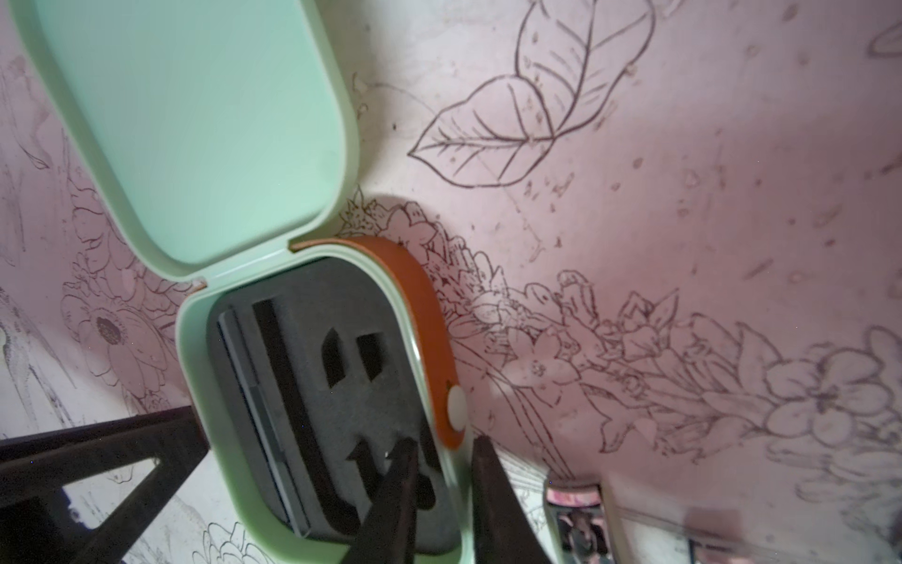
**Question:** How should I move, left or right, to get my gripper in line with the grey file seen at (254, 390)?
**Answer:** Going by the photo, left.

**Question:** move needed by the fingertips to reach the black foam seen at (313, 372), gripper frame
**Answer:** 1.8 in left, 0.5 in up and 0.8 in forward, gripper frame.

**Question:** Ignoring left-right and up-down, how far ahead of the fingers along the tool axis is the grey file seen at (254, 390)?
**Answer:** 0.9 in more.

